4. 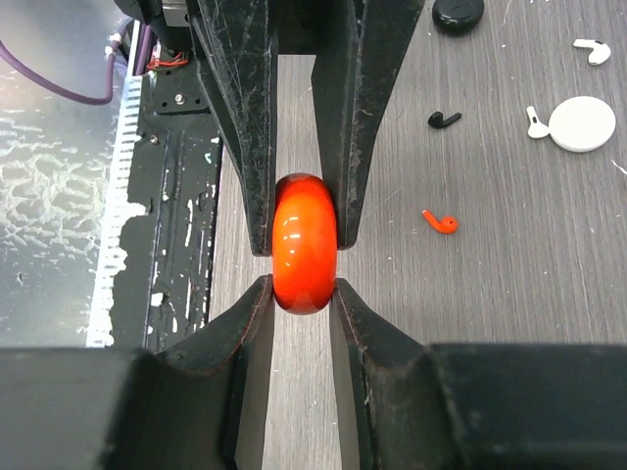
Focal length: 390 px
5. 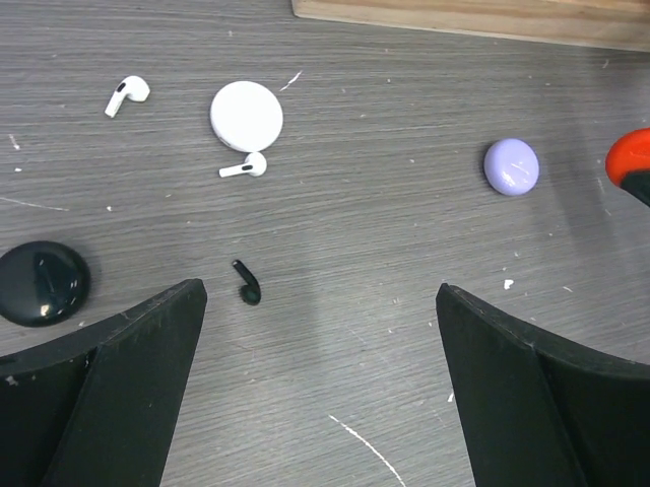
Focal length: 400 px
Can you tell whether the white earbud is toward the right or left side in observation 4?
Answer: Right.
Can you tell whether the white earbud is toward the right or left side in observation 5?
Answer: Left.
